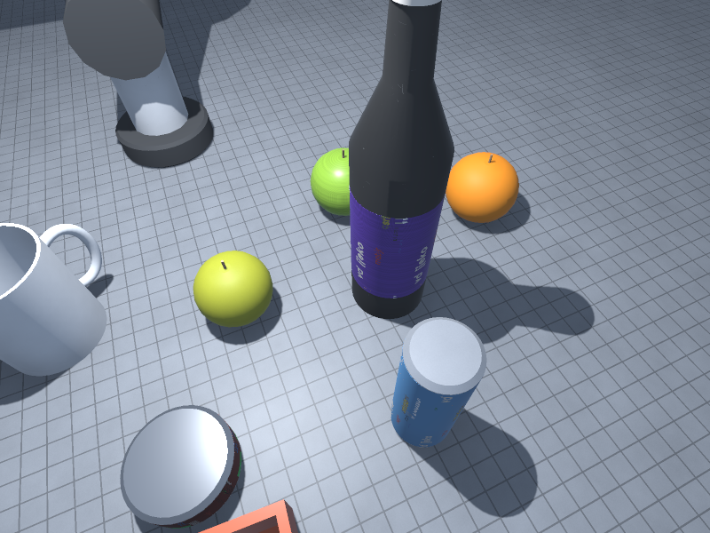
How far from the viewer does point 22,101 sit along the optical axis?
66.9 centimetres

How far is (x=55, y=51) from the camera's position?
2.497ft

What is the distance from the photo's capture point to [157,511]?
302 millimetres

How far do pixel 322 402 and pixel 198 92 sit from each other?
54.7 centimetres

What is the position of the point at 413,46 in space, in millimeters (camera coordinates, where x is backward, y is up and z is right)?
(-234, 121, 32)

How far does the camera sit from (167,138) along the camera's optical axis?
0.555 m

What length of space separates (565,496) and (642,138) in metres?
0.513

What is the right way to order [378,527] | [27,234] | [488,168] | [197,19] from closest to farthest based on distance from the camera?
[378,527]
[27,234]
[488,168]
[197,19]

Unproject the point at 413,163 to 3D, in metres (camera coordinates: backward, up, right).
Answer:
(-0.277, 0.068, 0.038)

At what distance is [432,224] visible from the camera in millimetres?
334

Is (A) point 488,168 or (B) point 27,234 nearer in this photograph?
(B) point 27,234

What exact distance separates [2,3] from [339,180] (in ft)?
3.117

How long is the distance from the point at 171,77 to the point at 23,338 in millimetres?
349

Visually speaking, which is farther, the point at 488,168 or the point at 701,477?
the point at 488,168

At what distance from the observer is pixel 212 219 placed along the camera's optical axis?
1.692 feet

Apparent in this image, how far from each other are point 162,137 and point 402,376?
46.4 centimetres

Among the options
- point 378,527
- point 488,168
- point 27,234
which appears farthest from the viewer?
point 488,168

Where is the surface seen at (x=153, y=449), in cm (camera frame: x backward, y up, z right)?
(-32.6, -14.1, -15.5)

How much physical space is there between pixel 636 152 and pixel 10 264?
0.751m

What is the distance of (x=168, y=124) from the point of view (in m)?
0.553

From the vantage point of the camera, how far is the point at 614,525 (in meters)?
0.324

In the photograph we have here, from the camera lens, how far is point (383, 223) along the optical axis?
319 mm

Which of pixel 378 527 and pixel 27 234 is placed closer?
pixel 378 527
